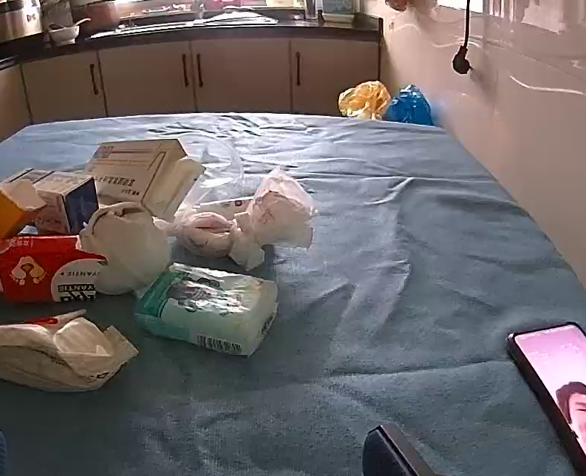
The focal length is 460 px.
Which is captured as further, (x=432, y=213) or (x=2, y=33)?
(x=2, y=33)

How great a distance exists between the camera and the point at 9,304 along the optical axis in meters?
0.268

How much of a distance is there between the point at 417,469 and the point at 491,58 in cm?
83.0

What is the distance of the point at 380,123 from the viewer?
68.9 cm

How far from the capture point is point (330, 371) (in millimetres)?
243

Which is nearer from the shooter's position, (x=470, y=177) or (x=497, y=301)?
(x=497, y=301)

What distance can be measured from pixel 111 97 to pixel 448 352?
1.722 m

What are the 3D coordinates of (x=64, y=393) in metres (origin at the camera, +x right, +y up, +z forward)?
(-0.119, -0.082, 0.206)

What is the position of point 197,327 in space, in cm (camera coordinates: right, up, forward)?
(-5.2, -4.9, 24.2)

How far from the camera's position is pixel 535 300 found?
31.8 centimetres

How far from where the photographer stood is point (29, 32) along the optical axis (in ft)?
4.997

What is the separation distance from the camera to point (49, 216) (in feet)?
0.930

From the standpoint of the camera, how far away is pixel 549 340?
10.36 inches

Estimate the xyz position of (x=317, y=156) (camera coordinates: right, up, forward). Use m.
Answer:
(0.031, 0.098, 0.541)

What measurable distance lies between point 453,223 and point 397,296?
0.143 metres

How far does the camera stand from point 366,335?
272mm

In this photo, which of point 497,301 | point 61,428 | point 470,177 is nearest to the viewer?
point 61,428

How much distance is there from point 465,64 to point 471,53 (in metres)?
0.031

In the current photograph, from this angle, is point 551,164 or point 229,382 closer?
point 229,382

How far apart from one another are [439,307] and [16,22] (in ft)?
6.225

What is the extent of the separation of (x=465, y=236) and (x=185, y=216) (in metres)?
0.245

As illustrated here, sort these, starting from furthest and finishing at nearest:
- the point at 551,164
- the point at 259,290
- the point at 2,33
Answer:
the point at 2,33 → the point at 551,164 → the point at 259,290

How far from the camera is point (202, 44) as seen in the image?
5.173ft
